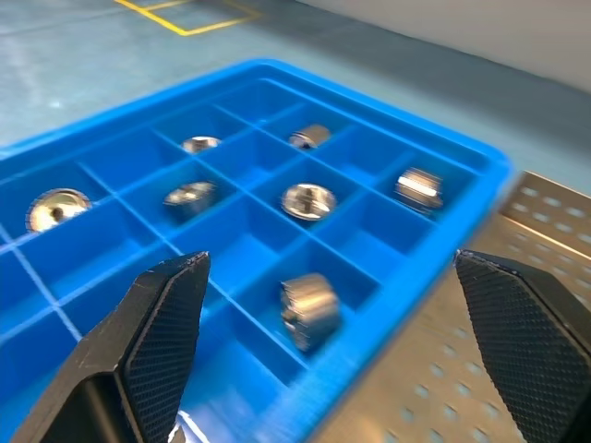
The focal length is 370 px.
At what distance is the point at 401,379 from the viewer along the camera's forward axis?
194mm

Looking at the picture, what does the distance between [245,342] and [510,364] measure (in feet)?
0.471

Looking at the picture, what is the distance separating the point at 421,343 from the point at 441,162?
4.85 inches

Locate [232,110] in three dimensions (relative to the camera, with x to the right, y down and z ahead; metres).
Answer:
(-0.048, -0.092, 0.309)

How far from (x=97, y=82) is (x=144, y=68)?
62 millimetres

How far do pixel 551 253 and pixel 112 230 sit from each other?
0.311m

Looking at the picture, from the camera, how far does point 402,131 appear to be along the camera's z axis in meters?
0.267

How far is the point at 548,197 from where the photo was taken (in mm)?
288

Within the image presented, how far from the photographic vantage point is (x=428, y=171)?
26.0 centimetres

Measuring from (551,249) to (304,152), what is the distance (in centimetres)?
19.9

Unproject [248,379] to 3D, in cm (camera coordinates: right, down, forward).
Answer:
(-2.1, 8.4, 18.9)

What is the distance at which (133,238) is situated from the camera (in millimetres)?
242

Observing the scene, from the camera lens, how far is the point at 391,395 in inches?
7.43

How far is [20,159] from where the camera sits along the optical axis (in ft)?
0.702

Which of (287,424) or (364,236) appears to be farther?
(364,236)

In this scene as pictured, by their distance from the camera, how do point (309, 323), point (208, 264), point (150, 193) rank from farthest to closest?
point (150, 193)
point (309, 323)
point (208, 264)

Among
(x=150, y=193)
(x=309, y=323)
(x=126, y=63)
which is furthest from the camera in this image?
(x=126, y=63)

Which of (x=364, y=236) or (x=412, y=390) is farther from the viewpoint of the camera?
(x=364, y=236)

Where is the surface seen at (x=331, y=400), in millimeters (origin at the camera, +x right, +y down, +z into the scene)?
(15, 63, 126)

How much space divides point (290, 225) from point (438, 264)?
0.285 feet

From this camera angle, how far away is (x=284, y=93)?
12.48 inches

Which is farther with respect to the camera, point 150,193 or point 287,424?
point 150,193

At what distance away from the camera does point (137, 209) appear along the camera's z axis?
9.40 inches
